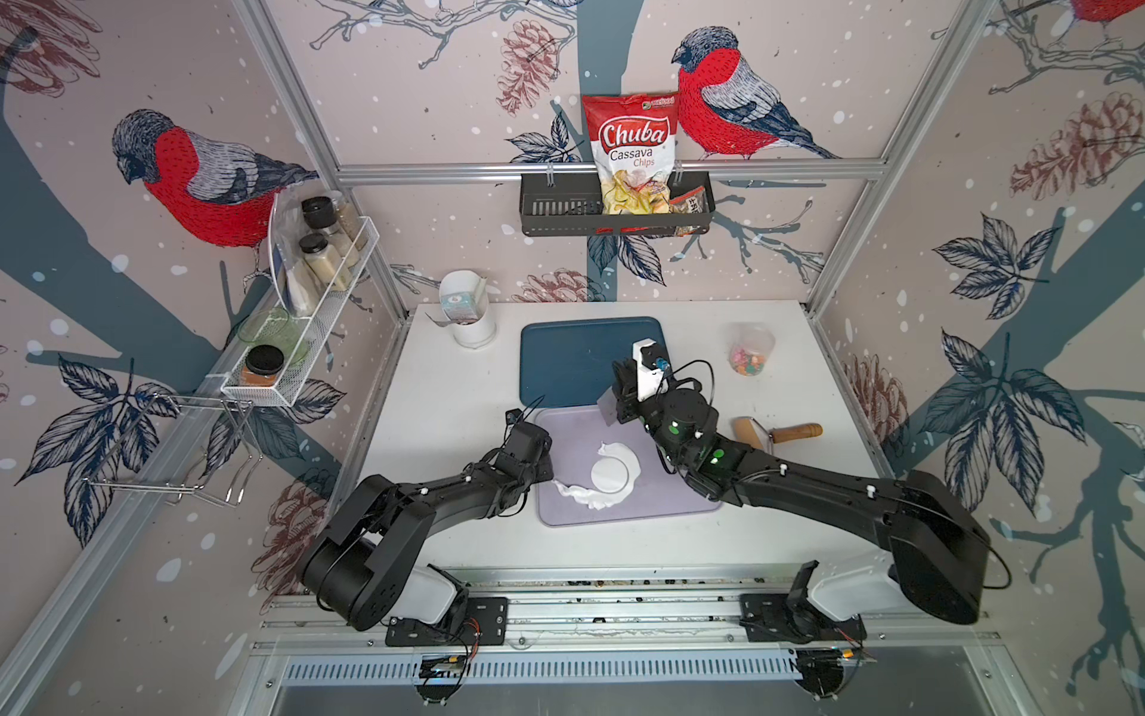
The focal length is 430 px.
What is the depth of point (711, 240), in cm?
114.3
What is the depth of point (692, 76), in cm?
84.1
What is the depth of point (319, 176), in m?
0.920
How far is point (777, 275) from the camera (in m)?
1.219
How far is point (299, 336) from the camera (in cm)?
68.7
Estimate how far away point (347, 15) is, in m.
0.749
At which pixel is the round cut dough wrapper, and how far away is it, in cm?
(609, 475), 91.1 cm
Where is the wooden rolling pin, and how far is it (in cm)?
(748, 432), 95.6 cm
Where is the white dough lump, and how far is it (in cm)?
(597, 499), 86.8 cm
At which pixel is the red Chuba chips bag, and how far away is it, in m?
(632, 136), 0.806 m
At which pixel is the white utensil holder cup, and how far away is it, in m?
(478, 334), 1.121 m
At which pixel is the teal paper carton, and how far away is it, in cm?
(460, 306), 106.2 cm
